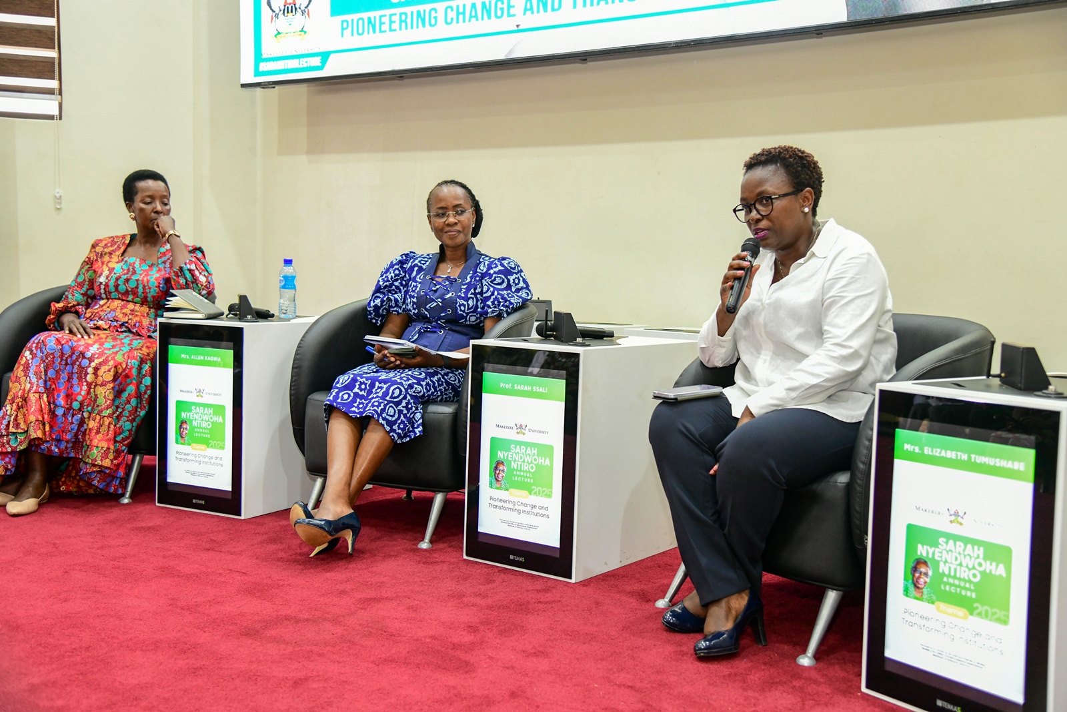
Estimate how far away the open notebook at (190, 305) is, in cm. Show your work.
Opposite edges: (164, 312), (224, 312)
Real size parallel to the image plane ≈ 22.5 cm
Apparent size = 224 − 164 = 60 px
Focal length ≈ 920 px
Distance = focal length × real size ÷ apparent size = 920 × 22.5 ÷ 60 = 345.0 cm
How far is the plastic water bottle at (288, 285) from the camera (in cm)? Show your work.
Opposite edges: (287, 258), (286, 319)
Real size parallel to the image plane ≈ 24.5 cm
Apparent size = √((287 − 286)² + (319 − 258)²) = 61 px
Distance = focal length × real size ÷ apparent size = 920 × 24.5 ÷ 61 = 369.5 cm
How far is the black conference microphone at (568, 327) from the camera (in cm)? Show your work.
Opposite edges: (539, 322), (613, 337)
Real size parallel to the image plane ≈ 22.5 cm
Apparent size = √((613 − 539)² + (337 − 322)²) = 76 px
Distance = focal length × real size ÷ apparent size = 920 × 22.5 ÷ 76 = 272.4 cm
